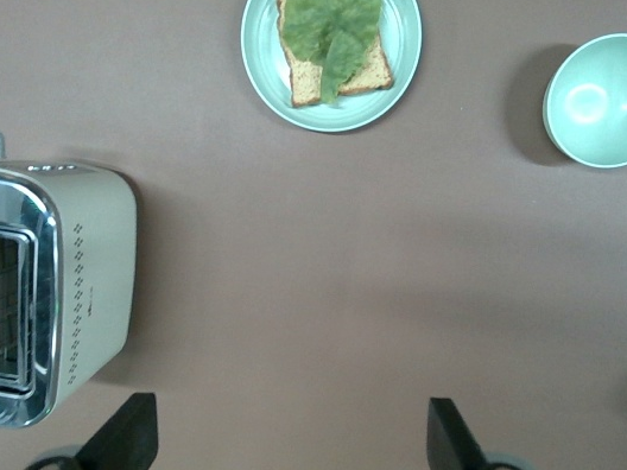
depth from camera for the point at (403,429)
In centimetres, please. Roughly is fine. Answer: Estimated at 61 cm.
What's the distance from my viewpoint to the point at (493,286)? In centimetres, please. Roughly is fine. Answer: Estimated at 57 cm.
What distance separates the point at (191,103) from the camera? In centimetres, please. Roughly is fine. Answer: Estimated at 56 cm.
